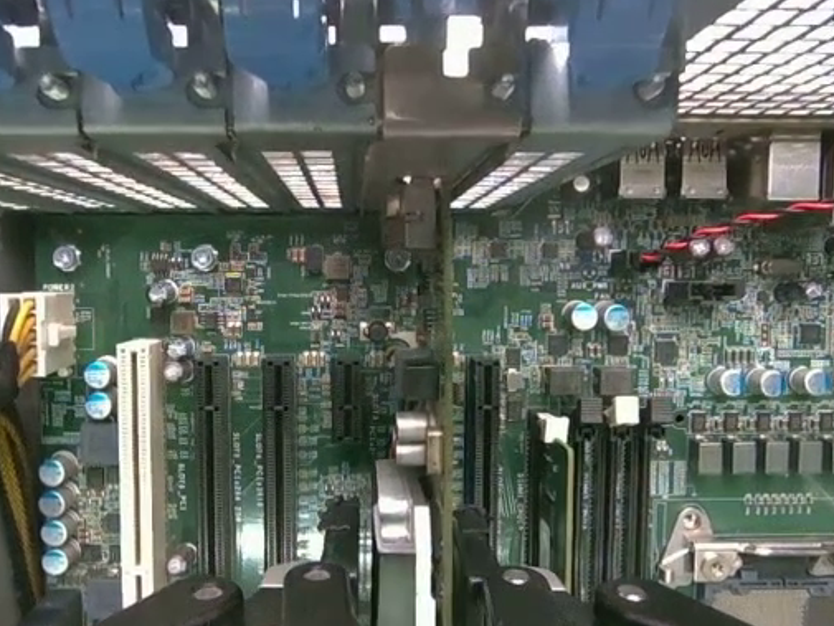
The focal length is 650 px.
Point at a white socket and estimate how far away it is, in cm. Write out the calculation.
Location: (142, 460)
Edge pixels: (119, 472), (165, 472)
Size in the image = 165 - 119 = 46 px
Real size ≈ 1.3 cm
Distance = focal length × real size / size in the image = 650 × 1.3 / 46 = 18.4 cm
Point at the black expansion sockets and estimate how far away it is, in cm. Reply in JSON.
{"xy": [279, 435], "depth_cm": 19.9}
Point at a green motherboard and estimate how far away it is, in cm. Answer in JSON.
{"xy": [255, 304], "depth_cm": 19.8}
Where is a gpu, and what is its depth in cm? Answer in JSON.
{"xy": [400, 540], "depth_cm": 13.4}
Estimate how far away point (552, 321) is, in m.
0.200
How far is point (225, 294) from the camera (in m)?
0.198
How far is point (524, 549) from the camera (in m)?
0.202
